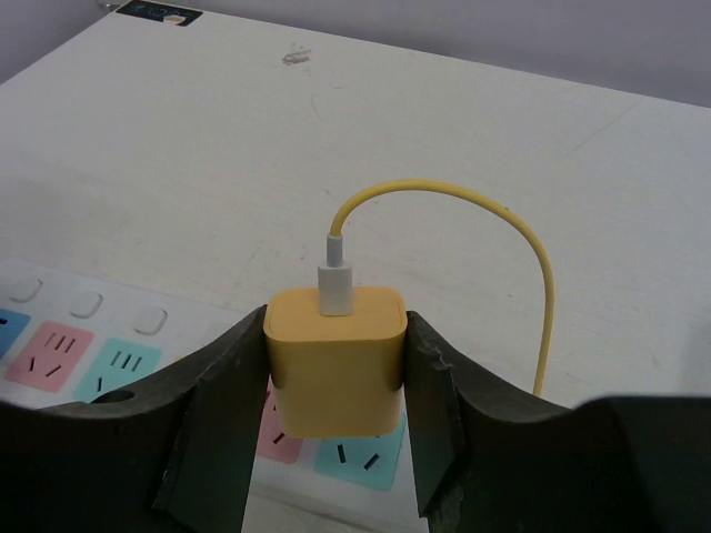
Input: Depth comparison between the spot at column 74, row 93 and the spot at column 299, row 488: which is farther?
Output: Farther: the spot at column 74, row 93
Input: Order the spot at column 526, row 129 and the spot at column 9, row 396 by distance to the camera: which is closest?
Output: That would be the spot at column 9, row 396.
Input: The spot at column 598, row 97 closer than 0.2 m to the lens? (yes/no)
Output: No.
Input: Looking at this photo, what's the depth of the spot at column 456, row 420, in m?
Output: About 0.070 m.
